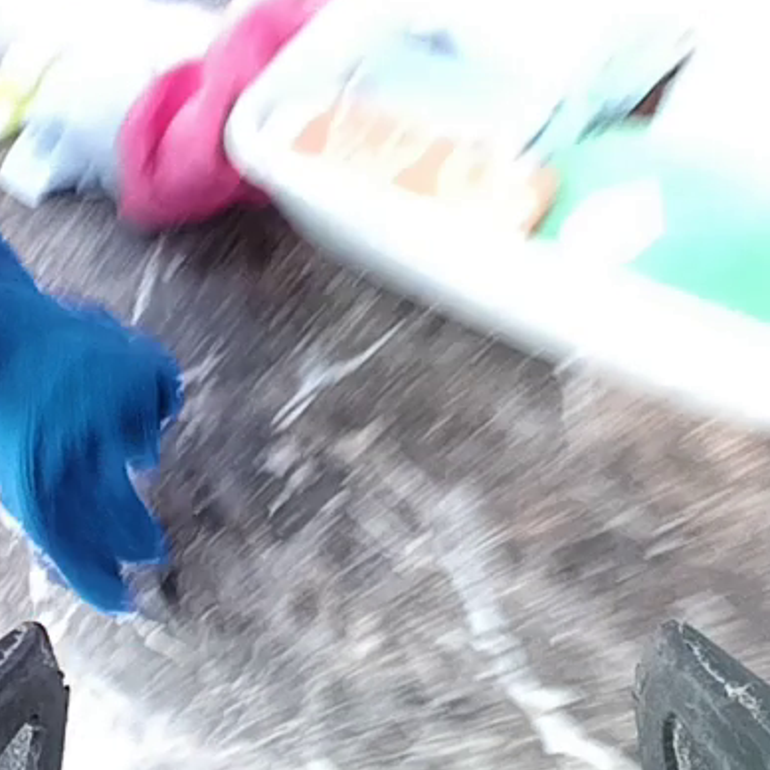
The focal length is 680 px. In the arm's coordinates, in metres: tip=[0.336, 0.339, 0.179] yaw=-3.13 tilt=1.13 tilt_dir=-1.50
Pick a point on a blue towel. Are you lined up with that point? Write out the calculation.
Blue towel: at (60, 394)
Where the gripper would land, going straight down: (411, 741)
Error right in the picture ~ -0.074 m
Error up in the picture ~ 0.068 m
Picture right, in the arm's axes = (cos(yaw), sin(yaw)) = (cos(-3.13), sin(-3.13)) = (-1.000, -0.012)
Picture up, in the arm's axes = (-sin(yaw), cos(yaw)) = (0.012, -1.000)
Move = error right * picture right + error up * picture up = -0.074 * (-1.000, -0.012) + 0.068 * (0.012, -1.000) = (0.075, -0.067) m
Goal = tip + move = (0.336, 0.339) + (0.075, -0.067) = (0.411, 0.272) m
Distance to move = sqrt(0.075**2 + (-0.067)**2) = 0.101 m
Lined up (within 0.02 m)? 0.101 >= 0.02, so no
